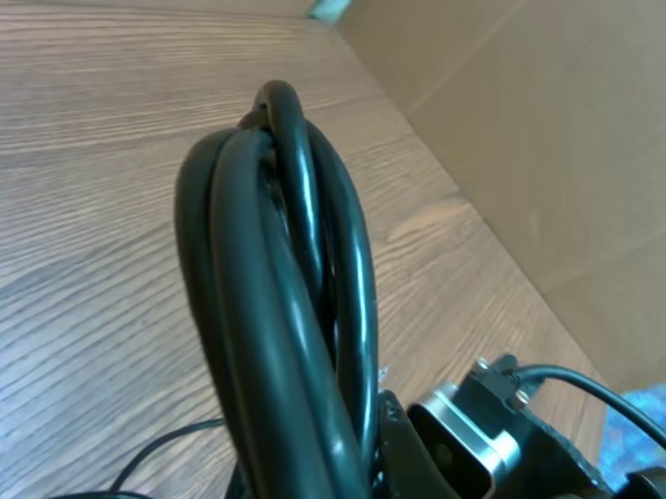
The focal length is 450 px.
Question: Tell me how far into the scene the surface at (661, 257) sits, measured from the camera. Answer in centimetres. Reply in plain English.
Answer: Seen from the camera, the surface at (661, 257) lies at a depth of 60.1 centimetres.

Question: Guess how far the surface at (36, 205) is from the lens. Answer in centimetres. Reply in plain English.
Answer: In camera coordinates, the surface at (36, 205) has a depth of 35.1 centimetres.

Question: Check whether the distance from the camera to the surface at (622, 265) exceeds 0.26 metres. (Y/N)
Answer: Y

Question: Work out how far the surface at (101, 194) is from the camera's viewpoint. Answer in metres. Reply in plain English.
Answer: From where the picture was taken, the surface at (101, 194) is about 0.385 metres away.

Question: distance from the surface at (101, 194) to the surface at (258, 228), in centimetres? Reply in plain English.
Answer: The surface at (258, 228) lies at a distance from the surface at (101, 194) of about 37.2 centimetres.

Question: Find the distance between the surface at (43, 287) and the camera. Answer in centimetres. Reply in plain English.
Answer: The depth of the surface at (43, 287) is 32.5 centimetres.

